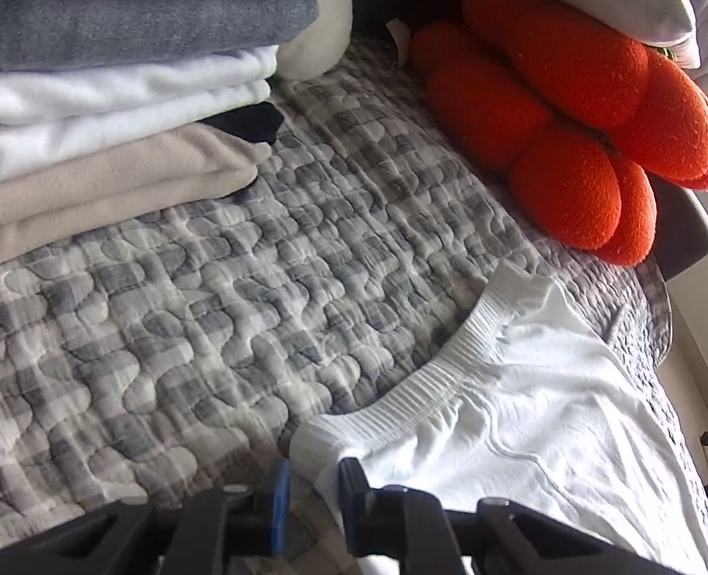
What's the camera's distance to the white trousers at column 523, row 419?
about 25.2 centimetres

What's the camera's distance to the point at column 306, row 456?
about 17.7 centimetres

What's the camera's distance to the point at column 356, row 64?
about 42.5 centimetres

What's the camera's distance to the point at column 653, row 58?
about 34.7 centimetres

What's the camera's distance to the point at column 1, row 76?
about 11.0 centimetres

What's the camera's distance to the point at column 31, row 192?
about 15.1 centimetres

